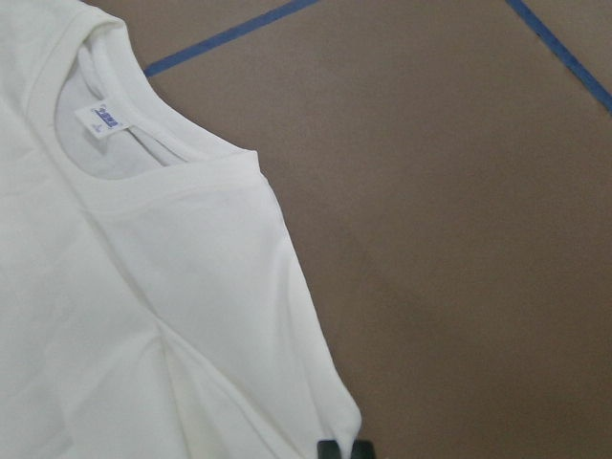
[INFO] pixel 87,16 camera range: 32.7 cm
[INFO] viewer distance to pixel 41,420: 23.2 cm
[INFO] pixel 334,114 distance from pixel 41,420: 24.4 cm
